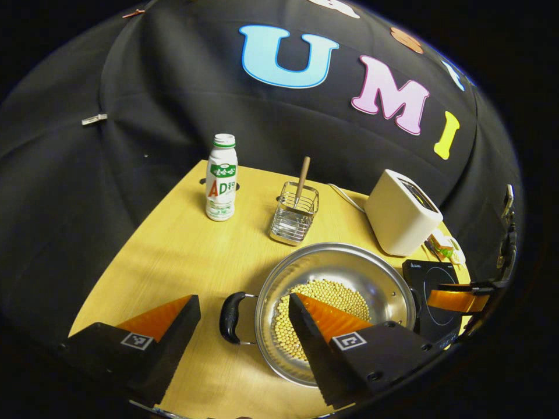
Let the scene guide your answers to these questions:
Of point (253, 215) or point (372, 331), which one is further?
point (253, 215)

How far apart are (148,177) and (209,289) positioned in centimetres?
62.9

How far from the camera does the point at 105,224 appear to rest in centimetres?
48.3

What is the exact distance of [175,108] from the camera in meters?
0.499

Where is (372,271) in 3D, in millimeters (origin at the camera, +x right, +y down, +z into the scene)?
(177, 126, 301)

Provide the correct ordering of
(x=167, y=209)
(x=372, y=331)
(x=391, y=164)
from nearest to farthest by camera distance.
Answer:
(x=372, y=331), (x=167, y=209), (x=391, y=164)

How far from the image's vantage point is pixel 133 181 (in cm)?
58.6

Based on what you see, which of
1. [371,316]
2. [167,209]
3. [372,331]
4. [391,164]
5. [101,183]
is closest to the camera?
[372,331]

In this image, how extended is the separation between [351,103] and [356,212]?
43.9cm

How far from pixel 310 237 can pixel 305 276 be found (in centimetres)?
13.2

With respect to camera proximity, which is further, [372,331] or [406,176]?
[406,176]

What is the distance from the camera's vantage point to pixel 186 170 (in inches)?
25.98

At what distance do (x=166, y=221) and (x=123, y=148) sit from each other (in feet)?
1.625

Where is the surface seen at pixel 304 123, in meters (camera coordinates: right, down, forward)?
(0.099, -0.343, 0.604)

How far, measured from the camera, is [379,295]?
0.927 ft

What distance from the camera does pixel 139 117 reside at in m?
0.469

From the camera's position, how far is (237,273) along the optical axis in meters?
0.297

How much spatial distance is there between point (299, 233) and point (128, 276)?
1.072 ft

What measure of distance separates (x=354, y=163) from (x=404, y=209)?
0.394 metres

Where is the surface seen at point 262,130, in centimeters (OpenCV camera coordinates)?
(-5.1, -31.9, 61.3)

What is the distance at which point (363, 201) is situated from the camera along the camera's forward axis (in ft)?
2.049

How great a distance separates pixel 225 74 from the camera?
449mm

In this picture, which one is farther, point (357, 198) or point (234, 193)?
point (357, 198)
